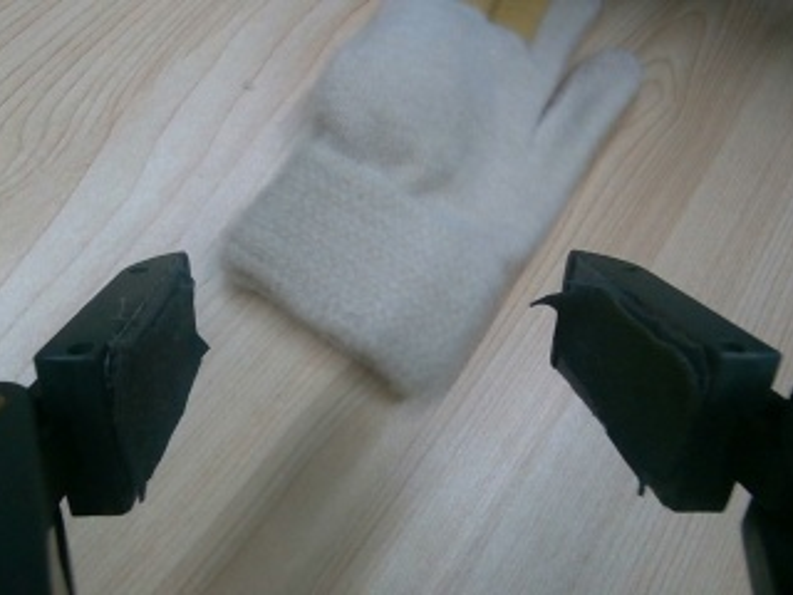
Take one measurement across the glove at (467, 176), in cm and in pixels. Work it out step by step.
Real size ≈ 9.6 cm
Edge pixels: (319, 84), (548, 227)
Size in pixels = √((548 − 319)² + (227 − 84)²) = 270 px
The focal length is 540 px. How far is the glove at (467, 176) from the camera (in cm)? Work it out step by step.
Depth = focal length × real size ÷ size in pixels = 540 × 9.6 ÷ 270 = 19.2 cm
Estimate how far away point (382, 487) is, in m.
0.152
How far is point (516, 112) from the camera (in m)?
0.204
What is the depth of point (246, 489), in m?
0.148
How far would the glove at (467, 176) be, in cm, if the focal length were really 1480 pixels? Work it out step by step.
Depth = focal length × real size ÷ size in pixels = 1480 × 9.6 ÷ 270 = 52.6 cm
